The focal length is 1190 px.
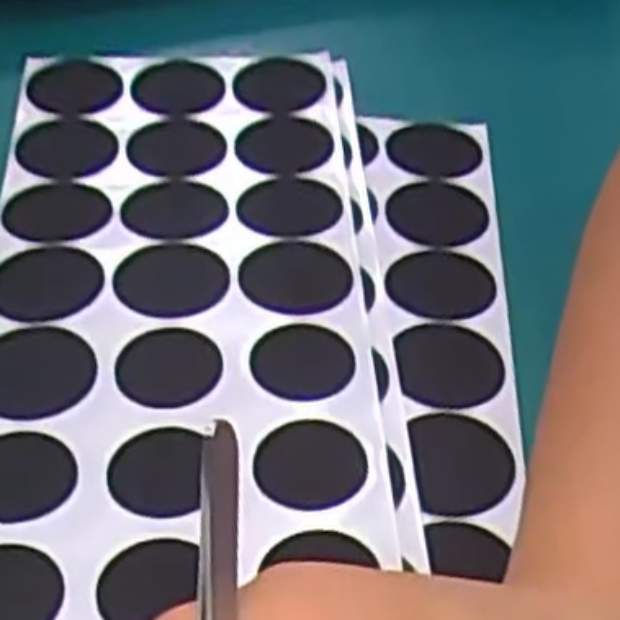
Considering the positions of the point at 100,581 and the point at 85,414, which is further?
the point at 85,414

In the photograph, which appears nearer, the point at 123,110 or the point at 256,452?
the point at 256,452

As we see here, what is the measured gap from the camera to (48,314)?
0.353 m

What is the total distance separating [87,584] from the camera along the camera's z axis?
28.4cm

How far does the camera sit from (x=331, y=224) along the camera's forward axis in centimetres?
38.8

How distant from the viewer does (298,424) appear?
12.78 inches

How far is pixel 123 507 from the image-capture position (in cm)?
30.3

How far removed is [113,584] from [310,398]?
0.251 feet

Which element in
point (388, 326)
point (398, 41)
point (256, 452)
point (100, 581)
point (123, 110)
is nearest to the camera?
point (100, 581)

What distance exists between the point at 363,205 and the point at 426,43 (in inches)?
6.01

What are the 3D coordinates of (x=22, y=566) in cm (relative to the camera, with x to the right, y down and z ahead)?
(-6.9, 6.2, 28.9)

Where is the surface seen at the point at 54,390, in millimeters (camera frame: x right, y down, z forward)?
(-70, 22, 333)

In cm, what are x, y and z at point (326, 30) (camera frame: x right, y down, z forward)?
(0.7, -12.0, 51.6)

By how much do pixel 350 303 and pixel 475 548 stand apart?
0.299 ft

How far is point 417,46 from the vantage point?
526mm

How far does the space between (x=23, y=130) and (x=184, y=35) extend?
0.350 ft

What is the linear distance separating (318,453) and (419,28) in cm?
27.1

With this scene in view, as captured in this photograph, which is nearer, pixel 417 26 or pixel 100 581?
pixel 100 581

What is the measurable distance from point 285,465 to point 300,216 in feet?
0.331

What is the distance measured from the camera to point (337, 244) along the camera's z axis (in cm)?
38.5

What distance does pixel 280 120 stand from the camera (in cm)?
43.9

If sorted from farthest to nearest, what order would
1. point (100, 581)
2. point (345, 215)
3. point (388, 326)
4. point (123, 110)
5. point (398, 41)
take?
point (398, 41) → point (123, 110) → point (345, 215) → point (388, 326) → point (100, 581)

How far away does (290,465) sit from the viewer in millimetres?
318
